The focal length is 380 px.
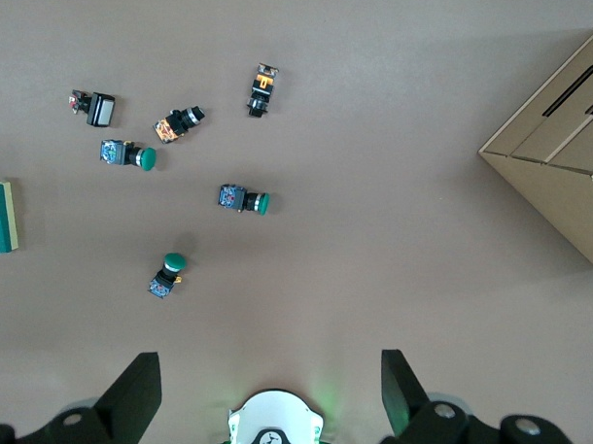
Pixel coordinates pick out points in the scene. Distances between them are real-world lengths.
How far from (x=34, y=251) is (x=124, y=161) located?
0.260 m

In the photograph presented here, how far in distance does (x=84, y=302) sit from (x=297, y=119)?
0.520m

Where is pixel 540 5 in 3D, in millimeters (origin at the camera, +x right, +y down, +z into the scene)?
(358, -319, 547)

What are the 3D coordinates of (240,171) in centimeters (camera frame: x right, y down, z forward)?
(-9.3, -8.4, 62.4)

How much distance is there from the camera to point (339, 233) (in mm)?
651

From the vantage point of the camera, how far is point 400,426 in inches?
4.80

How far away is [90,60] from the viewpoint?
581 millimetres

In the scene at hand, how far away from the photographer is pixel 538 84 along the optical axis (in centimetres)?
57.7

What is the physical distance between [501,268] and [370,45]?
44.2 cm

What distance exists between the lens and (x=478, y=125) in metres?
0.596

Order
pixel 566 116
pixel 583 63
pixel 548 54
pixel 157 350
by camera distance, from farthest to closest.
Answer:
pixel 157 350 > pixel 548 54 > pixel 583 63 > pixel 566 116

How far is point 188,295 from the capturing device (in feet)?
2.267

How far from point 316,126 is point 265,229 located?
0.633 feet

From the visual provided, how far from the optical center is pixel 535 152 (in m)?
0.473

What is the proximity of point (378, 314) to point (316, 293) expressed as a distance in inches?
4.80

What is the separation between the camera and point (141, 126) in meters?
0.607

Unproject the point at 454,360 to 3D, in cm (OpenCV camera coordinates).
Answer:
(30.2, 26.6, 71.6)

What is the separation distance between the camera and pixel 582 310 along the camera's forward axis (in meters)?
0.682

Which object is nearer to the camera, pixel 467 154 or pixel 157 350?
pixel 467 154

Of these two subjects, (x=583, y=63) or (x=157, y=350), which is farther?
(x=157, y=350)

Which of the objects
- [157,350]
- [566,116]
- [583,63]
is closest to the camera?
[566,116]

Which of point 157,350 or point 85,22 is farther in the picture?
point 157,350

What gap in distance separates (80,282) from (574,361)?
0.940 meters
